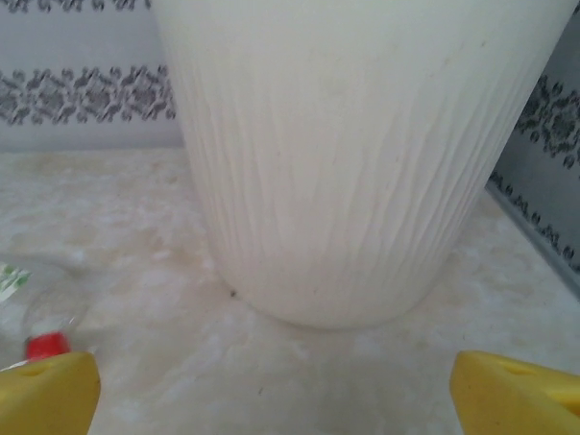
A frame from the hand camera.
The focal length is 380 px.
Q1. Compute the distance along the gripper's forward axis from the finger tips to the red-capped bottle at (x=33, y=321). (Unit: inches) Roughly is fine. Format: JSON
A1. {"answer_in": 5}

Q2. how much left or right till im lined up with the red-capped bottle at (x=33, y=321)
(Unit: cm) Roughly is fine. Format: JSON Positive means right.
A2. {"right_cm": -16}

